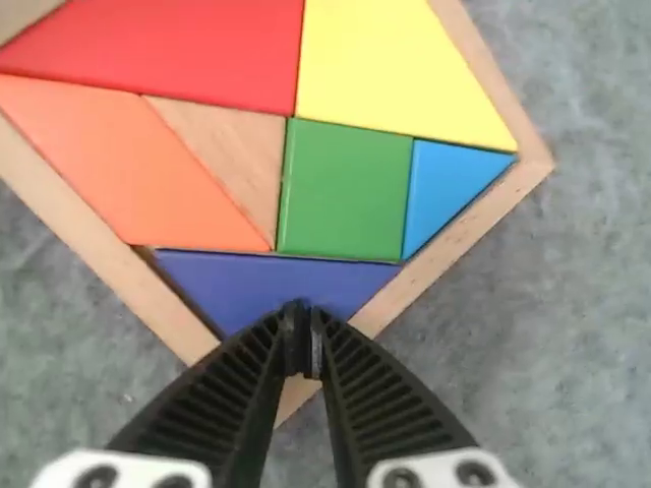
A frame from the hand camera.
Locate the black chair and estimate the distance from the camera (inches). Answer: I can't find the black chair in this picture.
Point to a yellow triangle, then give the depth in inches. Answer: 392,72, 5.0 inches
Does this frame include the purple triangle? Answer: yep
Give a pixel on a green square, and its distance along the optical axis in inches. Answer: 346,187, 4.9 inches
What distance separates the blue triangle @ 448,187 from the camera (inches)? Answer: 5.2 inches
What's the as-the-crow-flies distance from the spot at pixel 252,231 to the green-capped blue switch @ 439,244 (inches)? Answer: I don't see a green-capped blue switch.
